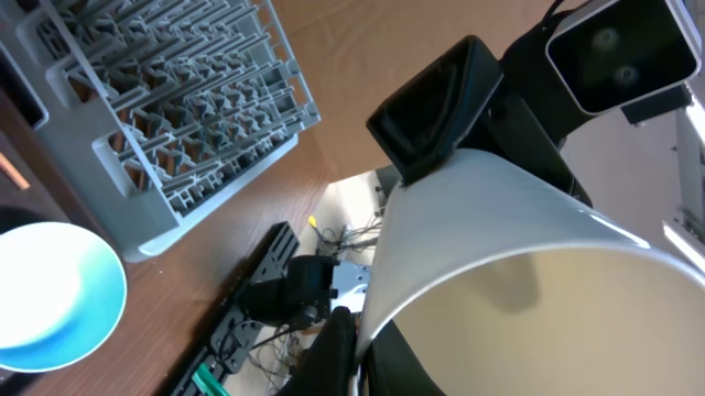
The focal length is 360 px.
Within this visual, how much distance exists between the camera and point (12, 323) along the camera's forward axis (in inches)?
11.71

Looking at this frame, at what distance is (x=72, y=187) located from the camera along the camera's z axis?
1.187 feet

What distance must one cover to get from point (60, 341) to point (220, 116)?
383mm

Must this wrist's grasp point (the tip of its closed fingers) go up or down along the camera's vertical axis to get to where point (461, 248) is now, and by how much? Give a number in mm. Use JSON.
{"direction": "up", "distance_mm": 23}

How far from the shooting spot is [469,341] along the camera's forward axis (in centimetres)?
14.0

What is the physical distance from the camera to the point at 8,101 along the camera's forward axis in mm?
329

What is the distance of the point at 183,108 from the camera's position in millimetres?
519

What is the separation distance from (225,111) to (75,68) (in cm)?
28.6

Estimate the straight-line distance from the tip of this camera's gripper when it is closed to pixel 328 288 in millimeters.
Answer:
378

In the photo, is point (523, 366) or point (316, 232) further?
point (316, 232)

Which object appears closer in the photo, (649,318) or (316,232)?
(649,318)

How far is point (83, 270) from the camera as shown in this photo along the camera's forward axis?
339 mm

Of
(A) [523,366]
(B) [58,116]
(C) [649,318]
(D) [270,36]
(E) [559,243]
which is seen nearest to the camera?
(E) [559,243]

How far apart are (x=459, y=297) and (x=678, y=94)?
0.432 feet

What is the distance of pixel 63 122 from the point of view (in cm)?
33.9

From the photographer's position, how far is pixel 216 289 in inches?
20.46

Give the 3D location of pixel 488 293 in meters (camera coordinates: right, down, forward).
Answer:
(0.053, 0.038, 0.143)

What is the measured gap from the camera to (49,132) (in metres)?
0.346

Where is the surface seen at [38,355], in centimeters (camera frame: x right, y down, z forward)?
(-26.3, 13.1, 29.4)

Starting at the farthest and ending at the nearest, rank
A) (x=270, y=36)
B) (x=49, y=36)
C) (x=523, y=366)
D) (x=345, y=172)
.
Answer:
(x=345, y=172), (x=270, y=36), (x=49, y=36), (x=523, y=366)

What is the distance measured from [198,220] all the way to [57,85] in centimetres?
21.5

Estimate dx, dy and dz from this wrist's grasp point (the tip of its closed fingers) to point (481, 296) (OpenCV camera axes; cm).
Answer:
(5.2, 0.6, 4.8)

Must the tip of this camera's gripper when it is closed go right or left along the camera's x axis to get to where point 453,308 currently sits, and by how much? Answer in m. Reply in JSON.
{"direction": "right", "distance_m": 0.040}

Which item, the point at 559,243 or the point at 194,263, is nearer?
the point at 559,243

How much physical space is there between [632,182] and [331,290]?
79.98 inches

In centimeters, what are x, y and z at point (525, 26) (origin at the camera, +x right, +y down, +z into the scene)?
(37.3, -37.6, 77.5)

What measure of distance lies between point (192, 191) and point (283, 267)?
0.233 m
